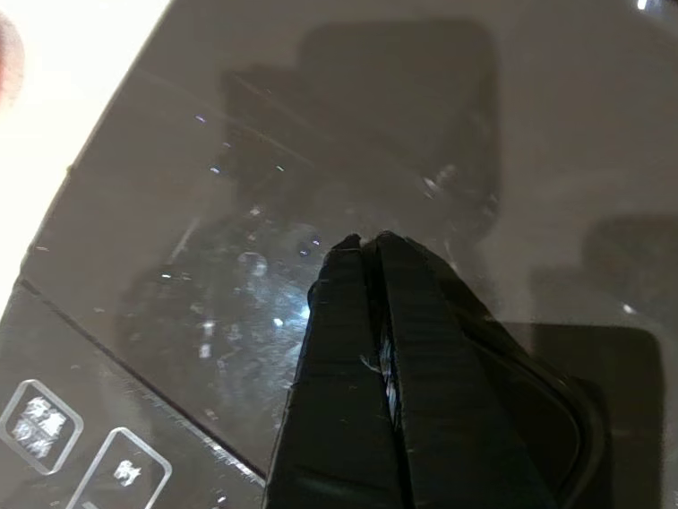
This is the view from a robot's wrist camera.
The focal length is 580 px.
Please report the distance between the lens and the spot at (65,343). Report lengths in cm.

Approx. 15.0 centimetres.

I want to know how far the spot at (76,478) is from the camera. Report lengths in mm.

Approx. 144 millimetres.

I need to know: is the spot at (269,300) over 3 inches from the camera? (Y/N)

Y.

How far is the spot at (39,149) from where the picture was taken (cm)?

Approx. 37.8 centimetres.

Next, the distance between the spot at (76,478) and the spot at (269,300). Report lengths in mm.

Approx. 68 millimetres.

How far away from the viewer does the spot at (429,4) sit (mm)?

Approx. 143 millimetres.

